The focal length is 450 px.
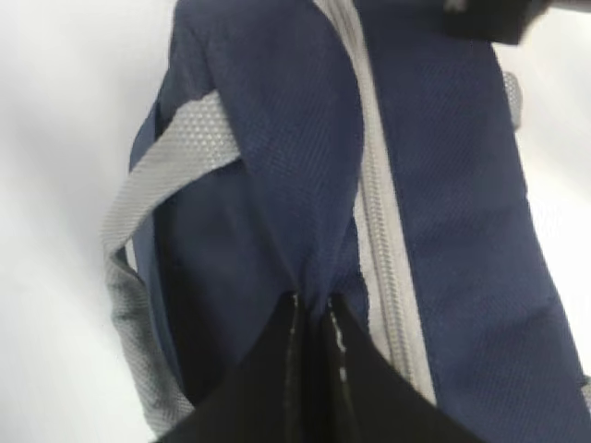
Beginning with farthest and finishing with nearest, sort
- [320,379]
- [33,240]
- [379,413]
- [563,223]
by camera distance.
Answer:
[563,223]
[33,240]
[320,379]
[379,413]

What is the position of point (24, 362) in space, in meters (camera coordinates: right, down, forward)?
(-0.181, 0.104, 0.307)

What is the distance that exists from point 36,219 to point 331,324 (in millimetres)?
288

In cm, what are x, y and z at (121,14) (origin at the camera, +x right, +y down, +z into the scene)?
(-12.8, -14.2, 33.8)

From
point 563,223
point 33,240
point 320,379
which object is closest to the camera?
point 320,379

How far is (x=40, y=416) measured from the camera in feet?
1.002

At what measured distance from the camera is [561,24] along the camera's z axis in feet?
1.357

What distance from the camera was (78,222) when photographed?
32.1 centimetres

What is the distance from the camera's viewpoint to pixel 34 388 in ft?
1.006

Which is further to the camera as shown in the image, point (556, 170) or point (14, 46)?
point (556, 170)

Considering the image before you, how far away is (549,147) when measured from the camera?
1.307ft

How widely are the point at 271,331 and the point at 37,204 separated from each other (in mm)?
284

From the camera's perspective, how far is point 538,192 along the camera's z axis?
392mm

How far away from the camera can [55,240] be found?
0.318 meters

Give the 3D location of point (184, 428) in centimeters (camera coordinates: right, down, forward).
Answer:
(-1.6, 3.1, 6.4)

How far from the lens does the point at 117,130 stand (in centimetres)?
33.0

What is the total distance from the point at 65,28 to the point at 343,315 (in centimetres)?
32.6

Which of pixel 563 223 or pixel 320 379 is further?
pixel 563 223

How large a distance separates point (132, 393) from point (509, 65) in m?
0.399

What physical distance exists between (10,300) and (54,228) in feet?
0.180

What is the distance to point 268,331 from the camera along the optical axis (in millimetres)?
95

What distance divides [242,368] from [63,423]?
293 millimetres
